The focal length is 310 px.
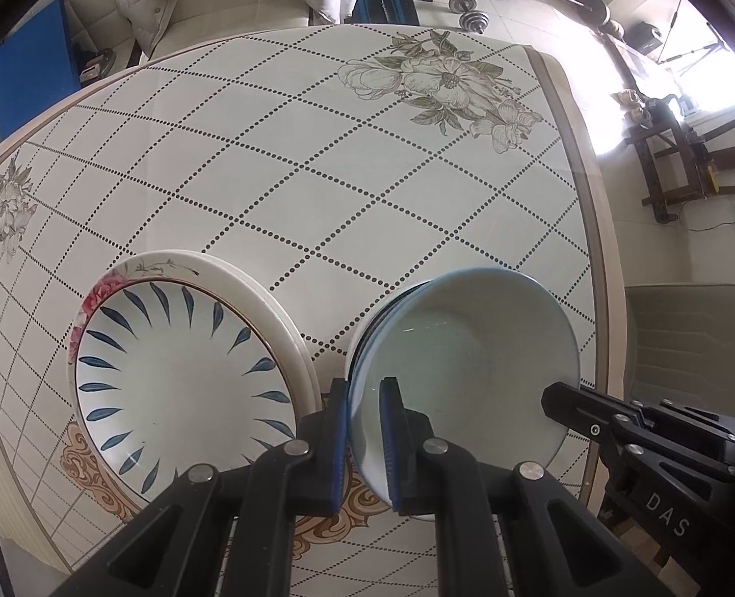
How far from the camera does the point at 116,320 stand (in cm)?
16.9

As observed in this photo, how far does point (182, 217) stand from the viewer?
0.677 feet

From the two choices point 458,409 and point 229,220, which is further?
point 229,220

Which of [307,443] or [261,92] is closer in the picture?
[307,443]

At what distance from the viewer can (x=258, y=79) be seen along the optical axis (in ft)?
0.692

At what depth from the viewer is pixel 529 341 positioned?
0.153 metres

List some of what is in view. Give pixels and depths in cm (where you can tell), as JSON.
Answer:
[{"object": "rose", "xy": [109, 285], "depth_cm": 15.8}, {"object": "blue-leaf plate", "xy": [175, 380], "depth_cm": 18.7}, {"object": "table", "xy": [307, 187], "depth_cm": 21.9}, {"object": "chair seat", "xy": [691, 325]}]

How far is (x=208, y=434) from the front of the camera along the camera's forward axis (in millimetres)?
190

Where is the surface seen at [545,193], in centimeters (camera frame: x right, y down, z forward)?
(16.6, -9.8, 24.6)

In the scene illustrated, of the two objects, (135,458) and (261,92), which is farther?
(261,92)

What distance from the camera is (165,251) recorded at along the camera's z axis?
0.165m

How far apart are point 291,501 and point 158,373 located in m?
0.179

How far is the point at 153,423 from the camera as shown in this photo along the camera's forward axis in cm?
18.3

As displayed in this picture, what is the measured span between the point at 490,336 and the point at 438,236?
96mm

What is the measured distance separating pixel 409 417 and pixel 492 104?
0.286 metres

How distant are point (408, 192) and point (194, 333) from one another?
0.186m

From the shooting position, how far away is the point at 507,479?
67 millimetres

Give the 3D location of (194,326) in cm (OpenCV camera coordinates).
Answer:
(-11.5, 1.8, 18.5)
